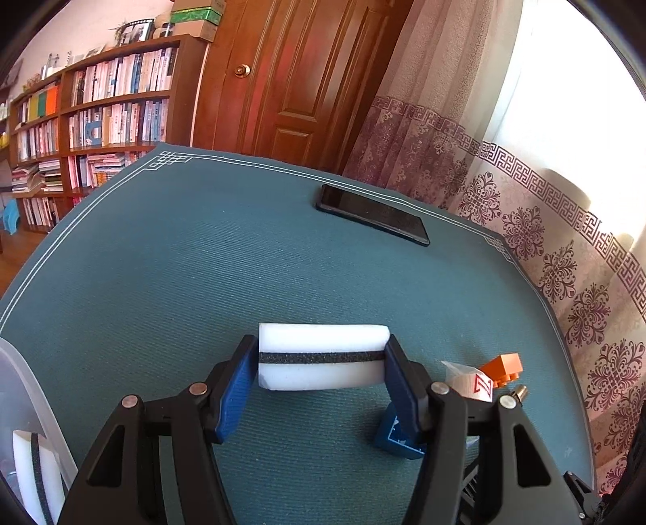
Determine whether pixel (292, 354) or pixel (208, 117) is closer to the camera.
pixel (292, 354)
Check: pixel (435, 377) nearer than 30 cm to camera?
yes
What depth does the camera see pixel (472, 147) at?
54.2 cm
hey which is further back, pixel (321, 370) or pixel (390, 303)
pixel (390, 303)
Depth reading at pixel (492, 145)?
39.4 cm
